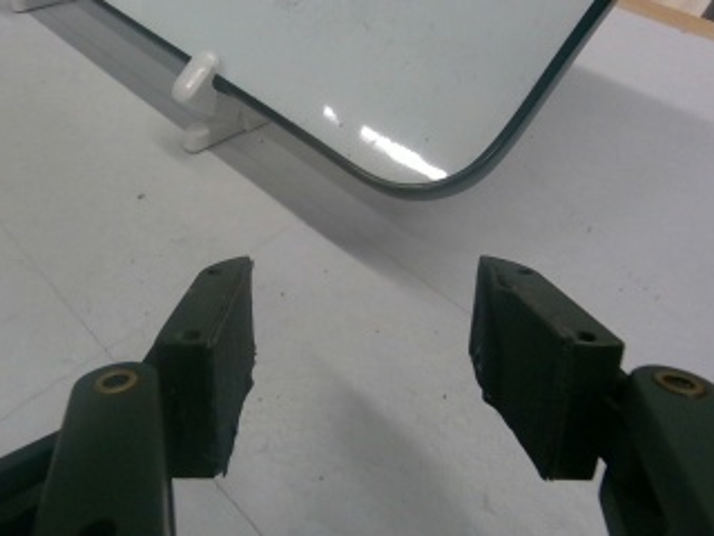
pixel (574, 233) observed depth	197 mm.
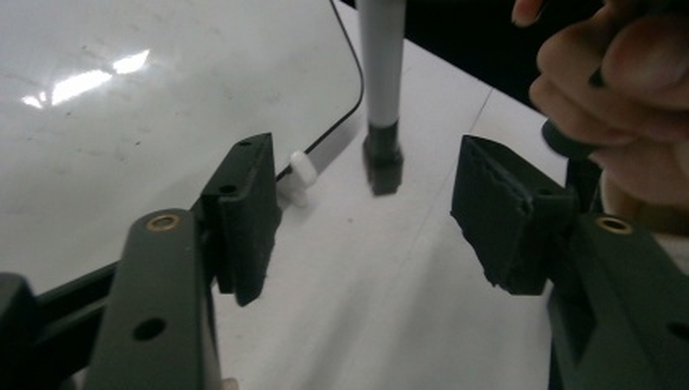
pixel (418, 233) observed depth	254 mm.
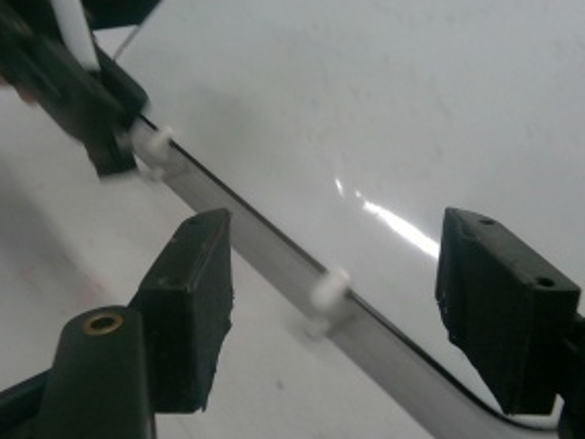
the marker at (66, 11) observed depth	171 mm.
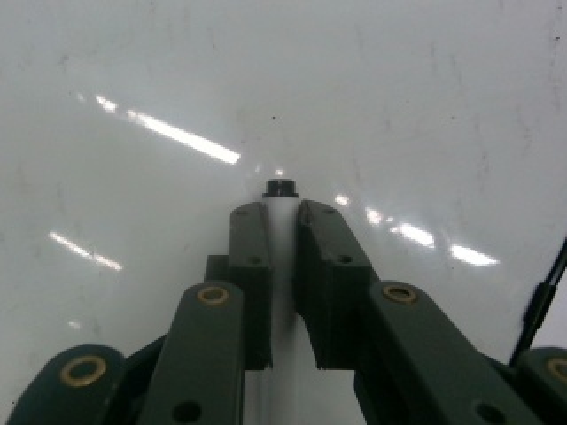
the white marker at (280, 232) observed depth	93 mm.
